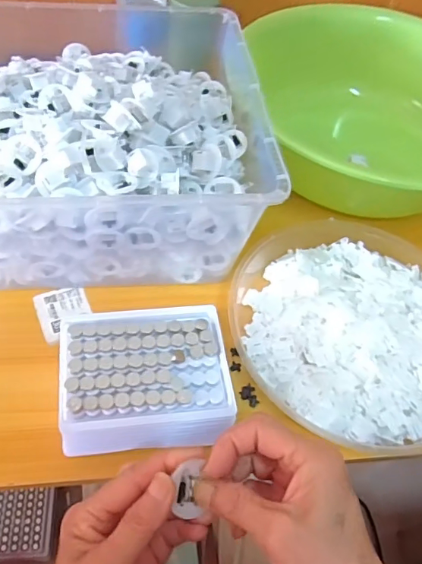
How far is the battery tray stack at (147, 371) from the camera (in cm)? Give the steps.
Edge pixels: (58, 380), (231, 380)
Actual size ≈ 14.4 cm
Size in the image = 231 - 58 = 173 px
Focal length ≈ 470 px
Distance from the camera = focal length · actual size / size in the image = 470 · 14.4 / 173 = 39.1 cm
